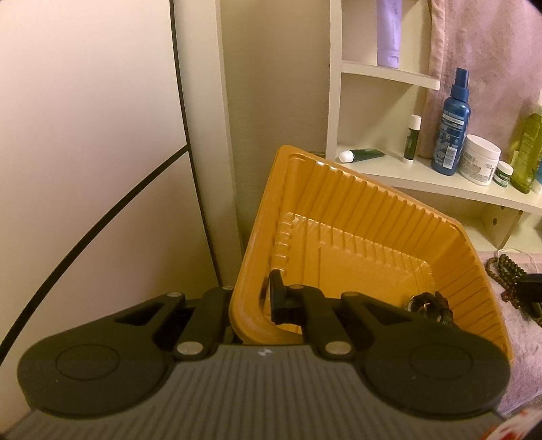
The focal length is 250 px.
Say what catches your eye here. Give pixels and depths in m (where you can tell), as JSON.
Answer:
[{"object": "white shelf", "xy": [440, 184], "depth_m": 0.276}, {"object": "white jar", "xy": [479, 159]}, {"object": "small tube", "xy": [361, 155], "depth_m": 0.320}, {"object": "lip balm stick", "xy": [412, 135], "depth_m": 0.294}, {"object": "white panel", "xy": [85, 135], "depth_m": 0.185}, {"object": "orange ribbed plastic tray", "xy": [356, 237], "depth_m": 0.287}]

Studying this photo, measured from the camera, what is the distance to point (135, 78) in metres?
0.23

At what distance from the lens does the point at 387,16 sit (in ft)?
0.65

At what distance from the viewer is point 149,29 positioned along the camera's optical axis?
0.737ft

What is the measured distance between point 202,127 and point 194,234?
0.622 feet

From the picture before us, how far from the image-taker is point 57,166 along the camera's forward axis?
0.522ft

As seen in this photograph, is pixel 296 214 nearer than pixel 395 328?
No

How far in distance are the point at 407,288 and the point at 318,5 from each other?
1.258ft

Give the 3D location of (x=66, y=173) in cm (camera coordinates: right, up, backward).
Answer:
(-17.6, 3.7, -17.0)

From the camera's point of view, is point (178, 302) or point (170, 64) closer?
point (178, 302)

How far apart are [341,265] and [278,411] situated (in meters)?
0.22

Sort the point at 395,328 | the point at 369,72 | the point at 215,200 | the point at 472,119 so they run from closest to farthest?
the point at 395,328
the point at 369,72
the point at 472,119
the point at 215,200

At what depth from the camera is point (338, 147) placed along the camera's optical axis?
369 millimetres

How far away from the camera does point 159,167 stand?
0.32 metres

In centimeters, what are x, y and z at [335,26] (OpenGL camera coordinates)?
(7.3, 19.7, -20.1)

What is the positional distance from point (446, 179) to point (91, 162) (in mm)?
433

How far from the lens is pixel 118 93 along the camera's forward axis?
0.21m

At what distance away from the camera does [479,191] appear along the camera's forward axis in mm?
261
